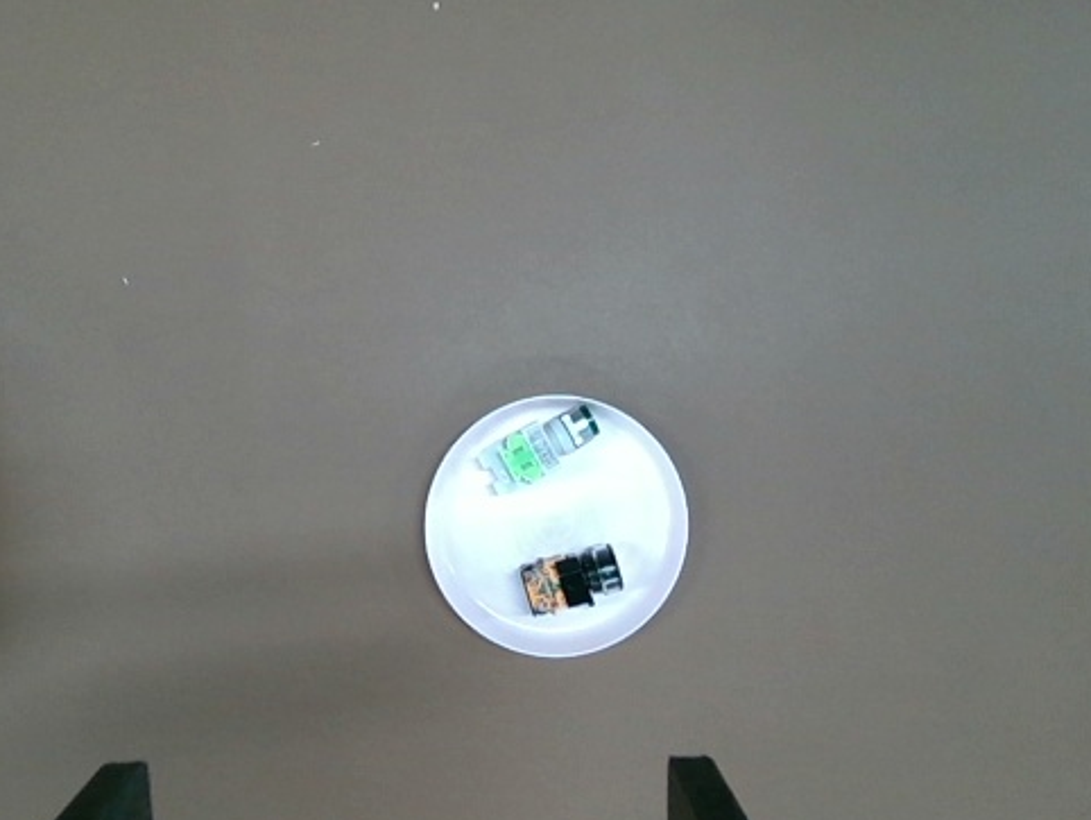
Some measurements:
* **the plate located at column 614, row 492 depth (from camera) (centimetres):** 63
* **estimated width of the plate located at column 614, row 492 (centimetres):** 18
